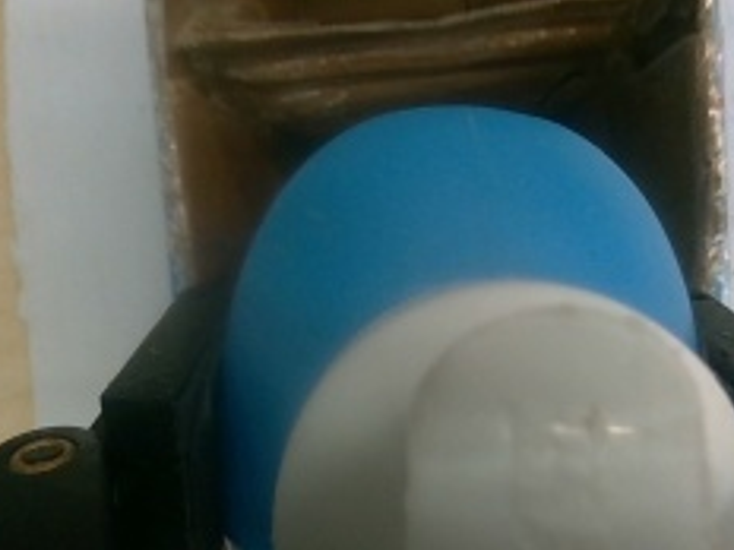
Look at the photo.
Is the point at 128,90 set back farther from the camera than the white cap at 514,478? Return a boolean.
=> true
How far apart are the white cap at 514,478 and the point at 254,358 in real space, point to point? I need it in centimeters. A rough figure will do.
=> 4 centimeters
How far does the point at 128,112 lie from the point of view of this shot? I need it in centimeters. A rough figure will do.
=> 31 centimeters
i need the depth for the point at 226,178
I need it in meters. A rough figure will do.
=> 0.16 meters
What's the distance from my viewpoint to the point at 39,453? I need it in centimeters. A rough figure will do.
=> 7 centimeters
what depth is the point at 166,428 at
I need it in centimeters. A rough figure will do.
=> 7 centimeters
